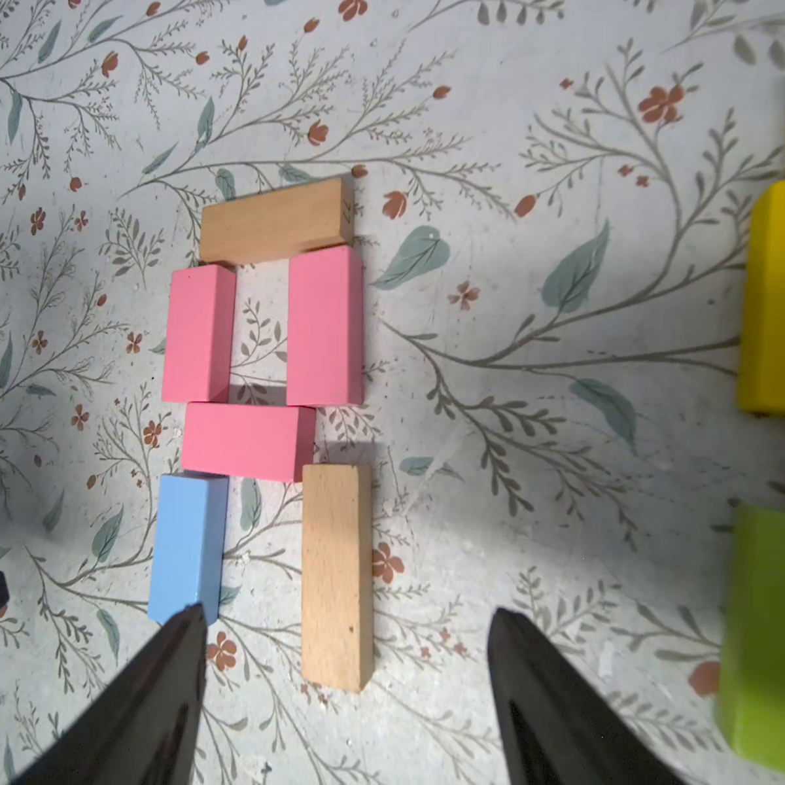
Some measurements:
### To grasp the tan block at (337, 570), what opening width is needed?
About 2.8 cm, judging by the image.

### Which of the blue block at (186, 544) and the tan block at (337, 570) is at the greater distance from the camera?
The blue block lies farther out.

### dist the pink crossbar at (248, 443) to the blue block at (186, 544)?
Close to 5.2 cm.

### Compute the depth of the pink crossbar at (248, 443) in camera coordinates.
It's 18.8 cm away.

